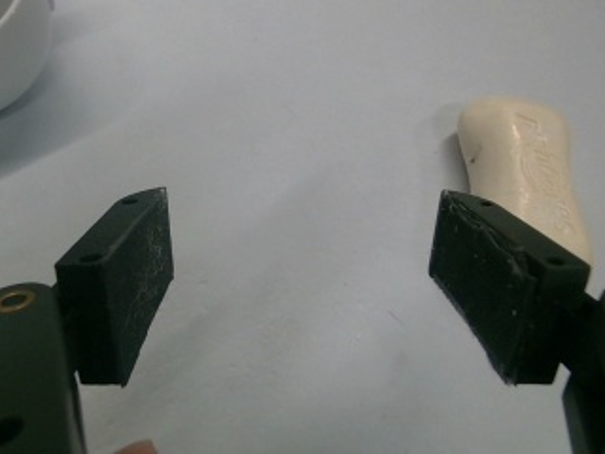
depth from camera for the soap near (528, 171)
17 cm.
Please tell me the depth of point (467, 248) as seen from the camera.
9 cm.
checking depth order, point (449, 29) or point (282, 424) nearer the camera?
Point (282, 424).
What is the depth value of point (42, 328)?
6 cm.
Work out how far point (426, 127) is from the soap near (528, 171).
6 cm.
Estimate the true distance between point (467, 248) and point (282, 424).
9 cm.
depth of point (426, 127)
21 cm.
